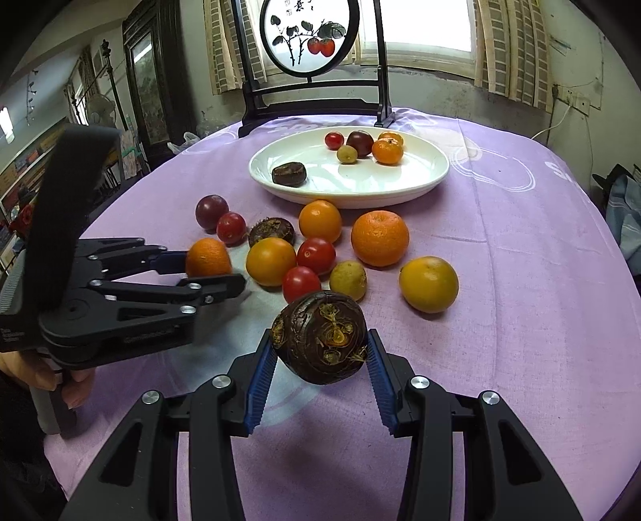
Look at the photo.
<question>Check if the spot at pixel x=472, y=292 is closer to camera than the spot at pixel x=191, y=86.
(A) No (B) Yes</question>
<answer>B</answer>
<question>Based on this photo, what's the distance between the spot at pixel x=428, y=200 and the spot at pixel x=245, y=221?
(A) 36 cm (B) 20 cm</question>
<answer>B</answer>
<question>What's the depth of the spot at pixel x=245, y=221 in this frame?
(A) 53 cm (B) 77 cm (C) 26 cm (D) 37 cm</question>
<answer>C</answer>
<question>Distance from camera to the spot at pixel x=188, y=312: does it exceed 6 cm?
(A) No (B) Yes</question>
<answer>B</answer>
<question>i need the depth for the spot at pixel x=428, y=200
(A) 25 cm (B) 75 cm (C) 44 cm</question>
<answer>A</answer>
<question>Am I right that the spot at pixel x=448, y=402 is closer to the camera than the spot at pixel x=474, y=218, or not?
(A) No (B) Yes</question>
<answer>B</answer>
